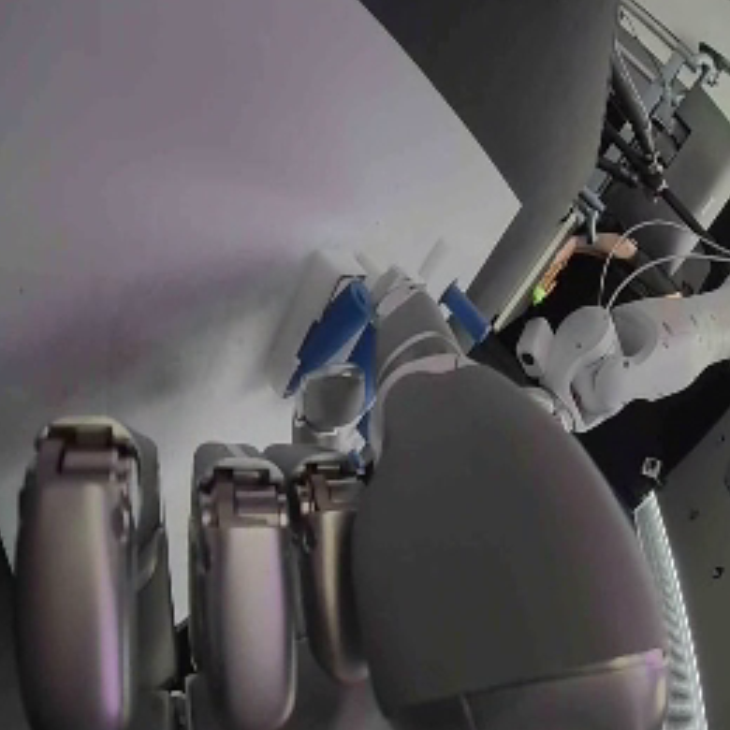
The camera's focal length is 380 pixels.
Compared with the white board located at (192, 127), is pixel (680, 425) farther from the camera? (yes/no)

Yes.

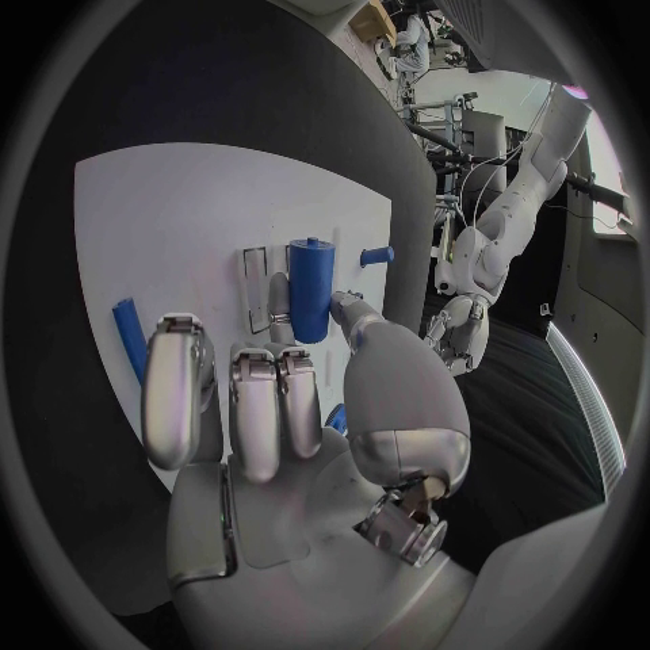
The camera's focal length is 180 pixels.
Compared with pixel (188, 172), is pixel (443, 210) farther from the camera? (yes/no)

Yes.

